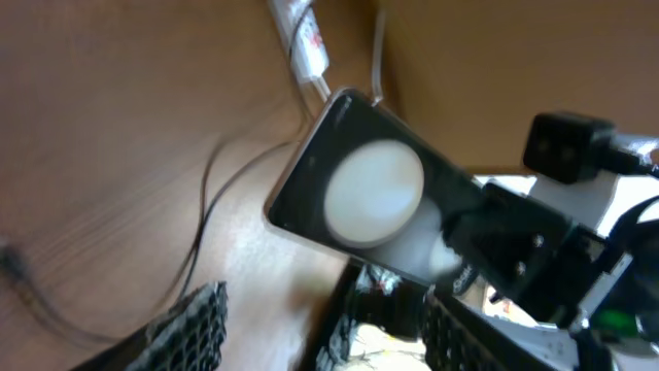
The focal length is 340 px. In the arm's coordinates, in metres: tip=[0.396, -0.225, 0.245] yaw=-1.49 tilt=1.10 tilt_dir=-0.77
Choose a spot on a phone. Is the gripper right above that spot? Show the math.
Phone: pixel (392, 215)
Spot straight below the gripper: (29, 264)
Error right in the picture ≈ 0.083 m
Error up in the picture ≈ 0.032 m
Picture right, in the arm's axes = (cos(yaw), sin(yaw)) = (cos(-1.49), sin(-1.49)) = (0.081, -0.997)
Picture up, in the arm's axes = (-sin(yaw), cos(yaw)) = (0.997, 0.081)
Move = error right × picture right + error up × picture up = 0.083 × (0.081, -0.997) + 0.032 × (0.997, 0.081) = (0.039, -0.080) m
Target = tip + move = (0.396, -0.225) + (0.039, -0.080) = (0.435, -0.305) m
Distance to move = √(0.039² + (-0.080)²) = 0.089 m
Lined up (within 0.02 m)? 0.089 ≥ 0.02, so no
